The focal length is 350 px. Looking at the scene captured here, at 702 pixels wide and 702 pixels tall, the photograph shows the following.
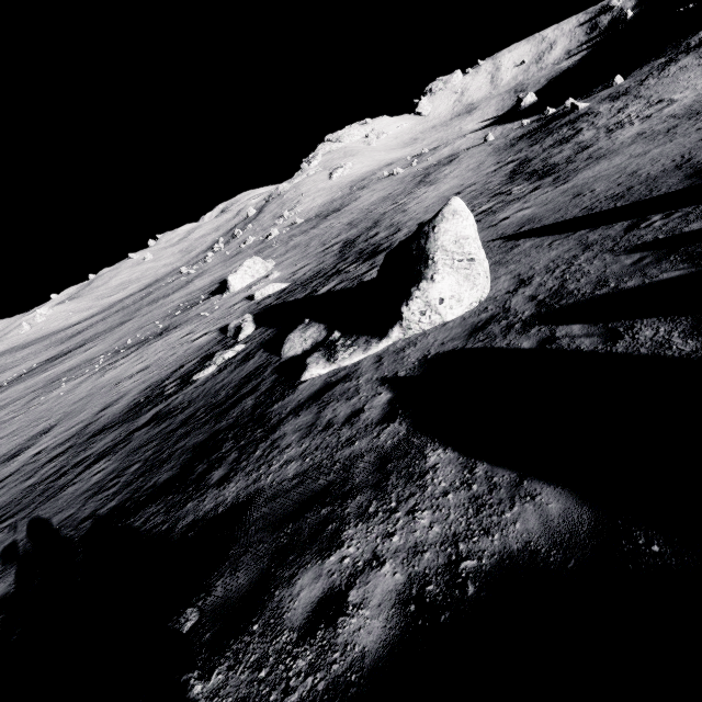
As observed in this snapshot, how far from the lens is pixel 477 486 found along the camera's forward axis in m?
4.63

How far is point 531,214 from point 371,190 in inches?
2382

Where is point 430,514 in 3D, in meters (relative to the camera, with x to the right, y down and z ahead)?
(1.02, 2.10, 4.49)

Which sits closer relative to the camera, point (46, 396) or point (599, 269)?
point (599, 269)

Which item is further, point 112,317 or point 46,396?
point 112,317

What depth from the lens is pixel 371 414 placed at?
7.43 meters

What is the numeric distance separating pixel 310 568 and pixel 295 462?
2.88 metres

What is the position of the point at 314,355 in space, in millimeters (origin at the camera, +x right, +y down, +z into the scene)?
(-1210, 163, 11562)

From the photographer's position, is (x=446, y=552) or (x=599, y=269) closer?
(x=446, y=552)

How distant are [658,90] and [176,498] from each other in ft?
158

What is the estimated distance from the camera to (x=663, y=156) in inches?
596

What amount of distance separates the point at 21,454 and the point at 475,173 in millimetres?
45127

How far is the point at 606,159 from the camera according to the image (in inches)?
783

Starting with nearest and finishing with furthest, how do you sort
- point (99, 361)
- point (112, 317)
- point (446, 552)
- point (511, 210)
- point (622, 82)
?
point (446, 552), point (511, 210), point (99, 361), point (622, 82), point (112, 317)

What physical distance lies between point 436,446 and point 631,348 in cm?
346

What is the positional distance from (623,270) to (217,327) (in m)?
24.7

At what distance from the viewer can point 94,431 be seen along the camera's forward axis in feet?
56.0

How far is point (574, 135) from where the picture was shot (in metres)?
33.6

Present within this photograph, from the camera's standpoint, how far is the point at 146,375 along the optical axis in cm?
2269

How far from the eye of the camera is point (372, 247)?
90.2 ft

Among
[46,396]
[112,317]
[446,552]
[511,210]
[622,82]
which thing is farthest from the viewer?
[112,317]

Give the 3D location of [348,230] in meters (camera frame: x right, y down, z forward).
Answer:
(-0.33, -14.28, 41.72)

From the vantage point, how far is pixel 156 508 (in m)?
8.30
